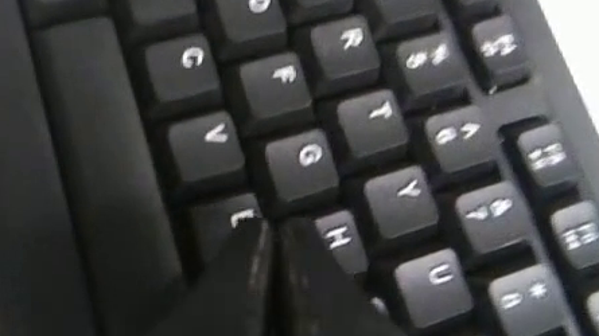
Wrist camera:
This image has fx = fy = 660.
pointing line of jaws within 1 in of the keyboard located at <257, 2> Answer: no
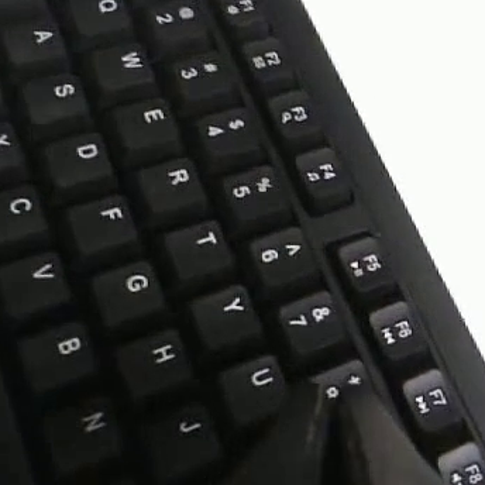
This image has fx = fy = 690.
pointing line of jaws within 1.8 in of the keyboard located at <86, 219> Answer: no
